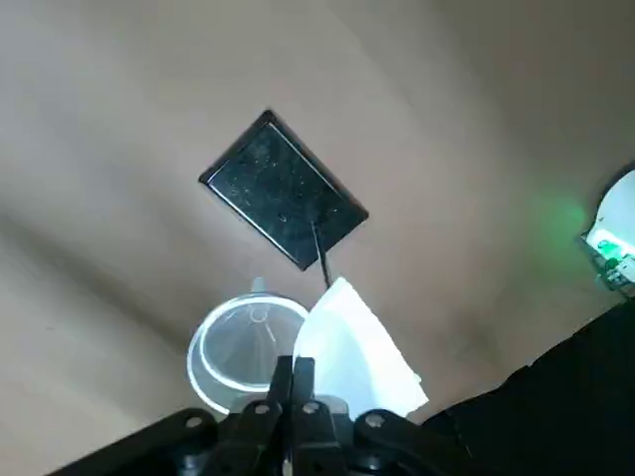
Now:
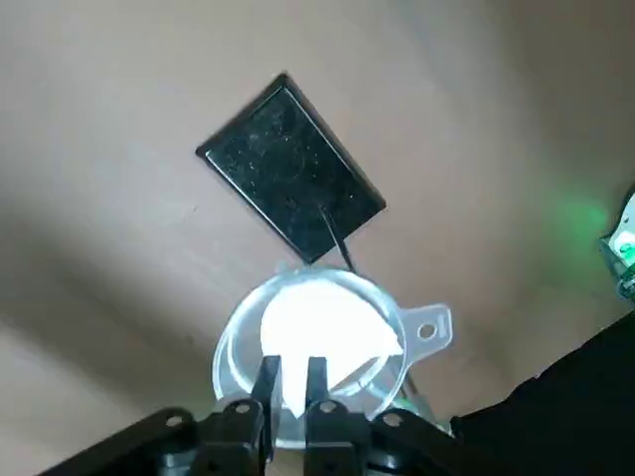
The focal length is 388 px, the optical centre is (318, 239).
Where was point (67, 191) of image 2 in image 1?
[97, 217]
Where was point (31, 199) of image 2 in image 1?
[69, 225]
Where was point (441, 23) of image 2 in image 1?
[405, 56]
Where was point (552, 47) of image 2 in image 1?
[512, 67]
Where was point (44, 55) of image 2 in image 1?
[73, 111]
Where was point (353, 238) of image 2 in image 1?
[341, 245]
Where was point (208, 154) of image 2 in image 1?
[209, 181]
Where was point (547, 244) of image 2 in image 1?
[527, 243]
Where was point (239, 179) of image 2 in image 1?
[236, 200]
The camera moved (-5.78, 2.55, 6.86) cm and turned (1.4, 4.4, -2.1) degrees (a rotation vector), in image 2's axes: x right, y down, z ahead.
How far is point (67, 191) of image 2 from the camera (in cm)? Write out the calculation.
Same point in image 1: (97, 217)
Lens distortion: small
Without the rotation = (97, 217) rotated by (-1.4, -4.4, 2.1) degrees = (57, 217)
Shift in y = 217 − 191 = 26 px
Pixels from centre = 217 − 239 = -22 px
Depth = (focal length × move down − pixels from centre × move ahead) / shift = (388 × 2.55 − (-22) × 6.86) / 26 = (989.4 − (-150.92)) / 26 = 1140.32 / 26 = 43.9 cm
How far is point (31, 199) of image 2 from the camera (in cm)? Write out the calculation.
Same point in image 1: (69, 225)
Lens distortion: small
Without the rotation = (69, 225) rotated by (-1.4, -4.4, 2.1) degrees = (25, 224)
Shift in y = 224 − 199 = 25 px
Pixels from centre = 224 − 239 = -15 px
Depth = (focal length × move down − pixels from centre × move ahead) / shift = (388 × 2.55 − (-15) × 6.86) / 25 = (989.4 − (-102.9)) / 25 = 1092.3 / 25 = 43.7 cm
